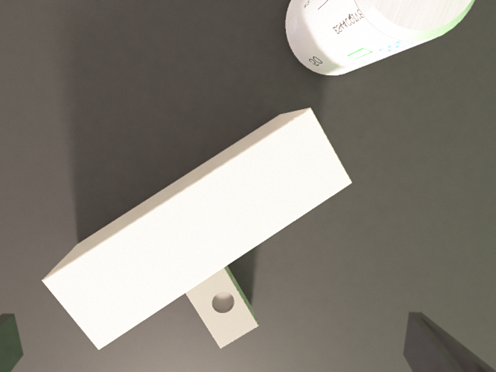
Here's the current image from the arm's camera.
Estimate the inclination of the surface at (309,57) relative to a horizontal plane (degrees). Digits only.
90
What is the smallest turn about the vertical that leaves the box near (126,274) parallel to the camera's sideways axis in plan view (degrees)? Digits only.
32
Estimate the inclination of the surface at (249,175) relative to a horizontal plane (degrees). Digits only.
0
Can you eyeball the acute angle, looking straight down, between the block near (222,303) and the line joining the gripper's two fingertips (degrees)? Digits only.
62
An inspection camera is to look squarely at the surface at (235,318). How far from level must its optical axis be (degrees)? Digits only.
90
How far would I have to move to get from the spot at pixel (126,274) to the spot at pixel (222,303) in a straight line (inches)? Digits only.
3
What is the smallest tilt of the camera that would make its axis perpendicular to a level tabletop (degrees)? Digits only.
13
